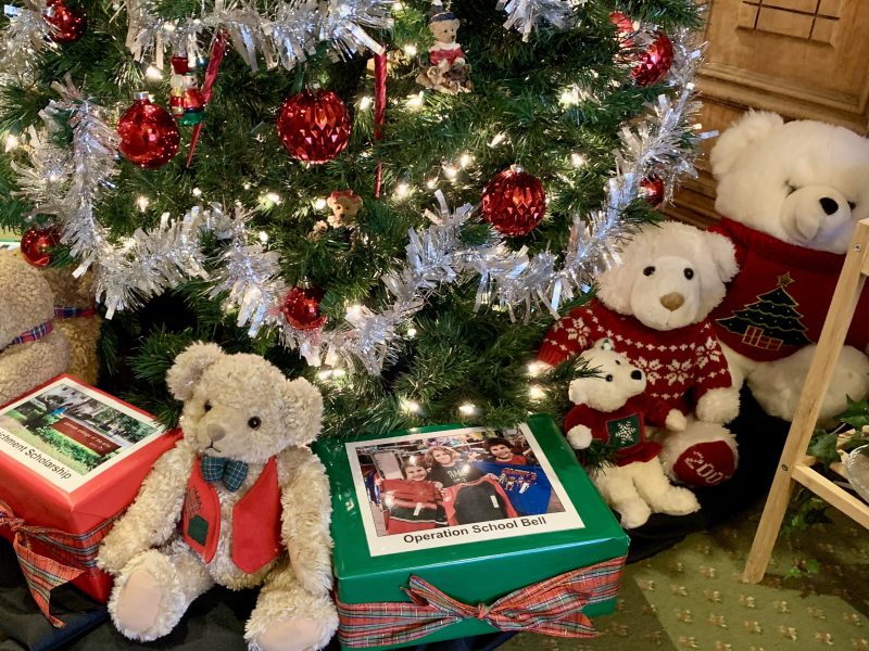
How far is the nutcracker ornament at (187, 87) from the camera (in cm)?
84.1
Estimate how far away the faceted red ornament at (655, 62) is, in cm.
112.6
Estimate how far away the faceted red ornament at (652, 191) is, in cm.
129.2
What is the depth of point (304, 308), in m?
1.023
